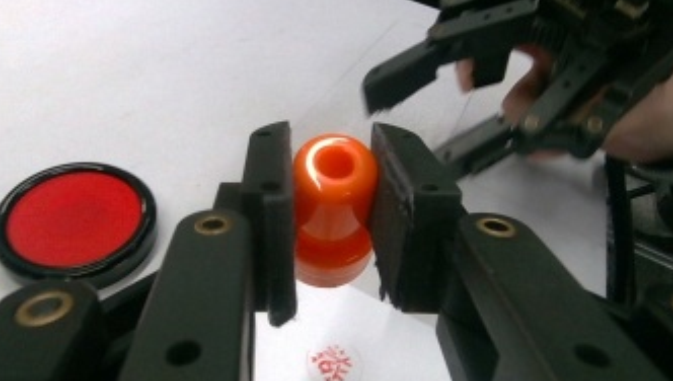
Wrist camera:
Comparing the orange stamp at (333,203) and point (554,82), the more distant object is point (554,82).
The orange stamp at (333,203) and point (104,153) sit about 18.4 cm from each other.
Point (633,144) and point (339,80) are 18.9 cm apart.
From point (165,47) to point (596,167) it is 32.4 cm.
